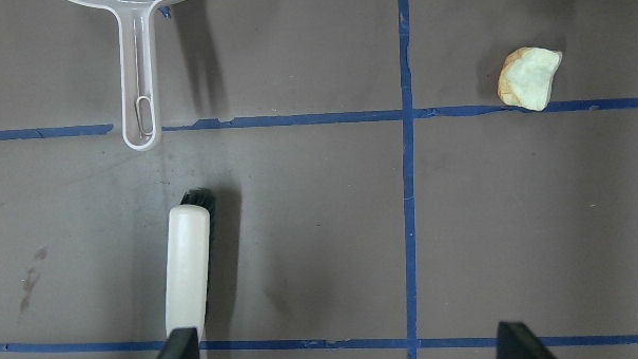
Q1. Along the approach vector, what's the offset from the TCP to the handle near [140, 111]? In centimeters, please.
A1. 27.8

Q2. how far left-right is the handle near [140, 111] relative to the hand
In centimeters, please.
A2. left by 15.9

